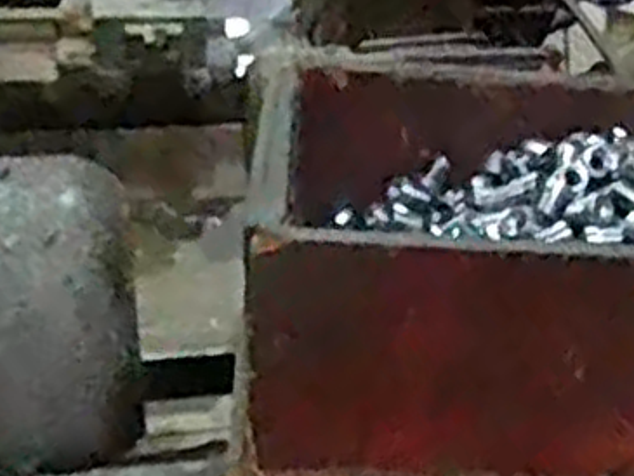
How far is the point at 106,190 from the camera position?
0.706m

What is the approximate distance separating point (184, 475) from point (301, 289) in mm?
375

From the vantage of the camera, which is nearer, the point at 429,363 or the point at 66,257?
the point at 429,363

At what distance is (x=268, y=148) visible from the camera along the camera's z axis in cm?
64.1

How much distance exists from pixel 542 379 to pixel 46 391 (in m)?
0.273

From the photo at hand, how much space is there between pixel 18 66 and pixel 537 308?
0.861 metres

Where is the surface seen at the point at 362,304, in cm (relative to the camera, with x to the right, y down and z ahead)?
(2.3, 3.3, 57.1)

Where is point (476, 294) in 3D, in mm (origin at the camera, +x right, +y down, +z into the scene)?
(79, 28, 566)

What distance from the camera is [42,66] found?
127.7 centimetres

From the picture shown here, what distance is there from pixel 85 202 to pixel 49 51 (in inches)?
25.72

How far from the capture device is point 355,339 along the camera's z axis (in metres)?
0.583

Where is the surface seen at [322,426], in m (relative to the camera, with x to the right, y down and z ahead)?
(0.003, 0.100, 0.612)

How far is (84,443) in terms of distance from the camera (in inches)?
26.06

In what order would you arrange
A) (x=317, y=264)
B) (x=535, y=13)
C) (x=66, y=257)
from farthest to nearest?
(x=535, y=13), (x=66, y=257), (x=317, y=264)

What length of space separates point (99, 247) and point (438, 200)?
0.227 m

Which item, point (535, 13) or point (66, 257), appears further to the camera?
point (535, 13)

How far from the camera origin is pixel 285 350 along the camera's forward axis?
0.586m

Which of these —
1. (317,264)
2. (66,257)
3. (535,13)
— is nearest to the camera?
(317,264)

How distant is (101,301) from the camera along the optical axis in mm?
661

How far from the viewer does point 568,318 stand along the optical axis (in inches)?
22.66

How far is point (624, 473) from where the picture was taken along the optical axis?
2.044 feet

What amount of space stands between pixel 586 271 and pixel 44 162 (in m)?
0.333

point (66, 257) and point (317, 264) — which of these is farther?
point (66, 257)
